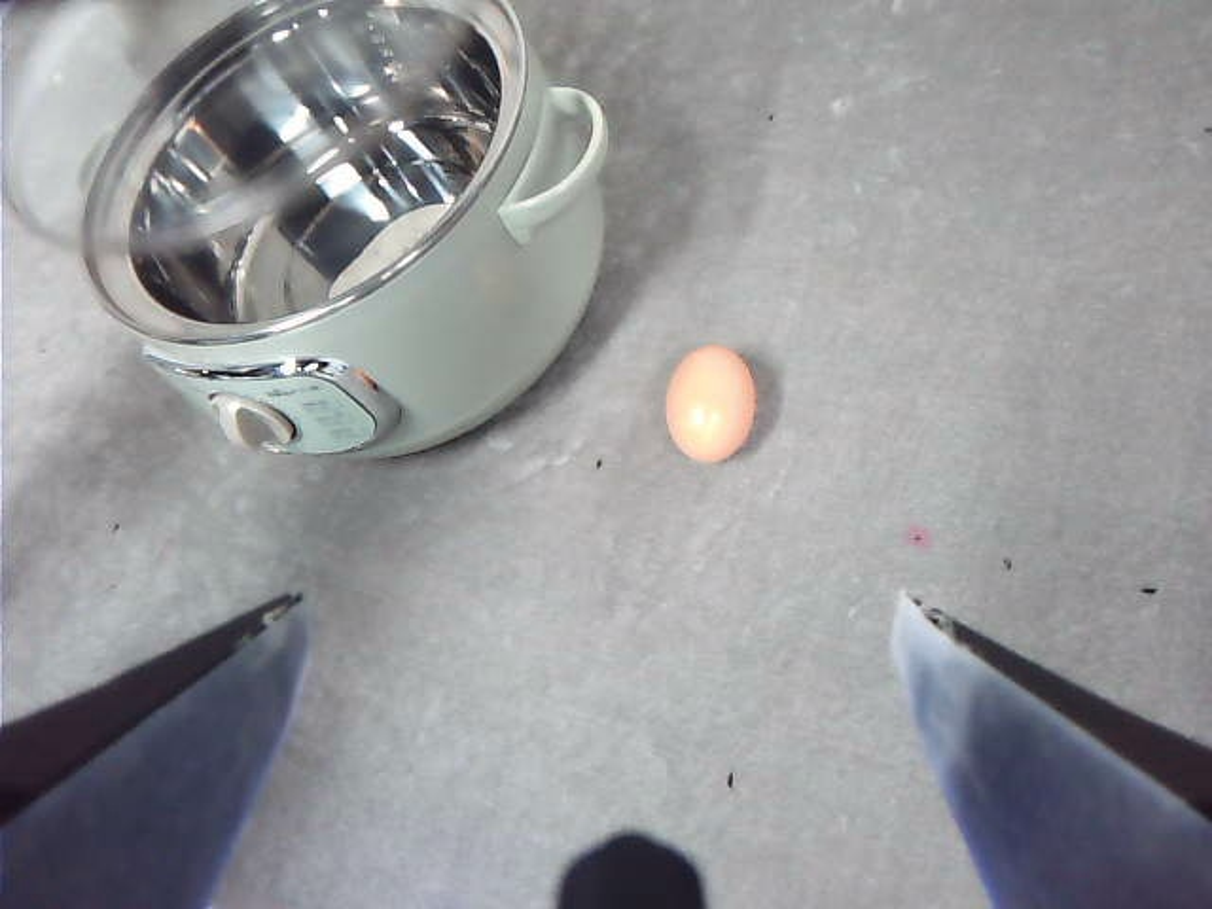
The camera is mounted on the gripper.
Q: Grasp planning: width of the egg, in centimeters?
A: About 4.1 cm
Q: Estimate depth: the egg. [centimeters]
A: About 39.2 cm
